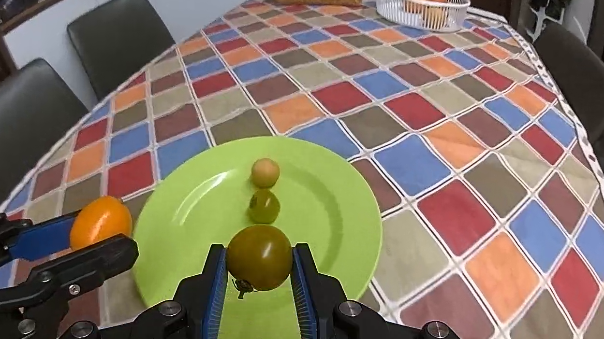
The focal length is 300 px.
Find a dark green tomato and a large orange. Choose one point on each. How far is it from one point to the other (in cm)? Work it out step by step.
Dark green tomato: pixel (263, 204), depth ≈ 25.3 cm
Large orange: pixel (105, 217), depth ≈ 14.6 cm
Gap in the image plane ≈ 8.8 cm
Depth gap = 25.3 − 14.6 = 10.7 cm
Total distance = √(gap in the image plane² + depth gap²) = √(8.8² + 10.7²) = 13.9 cm
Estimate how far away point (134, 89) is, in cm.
53.2
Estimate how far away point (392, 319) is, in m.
0.189
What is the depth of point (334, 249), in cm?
23.0
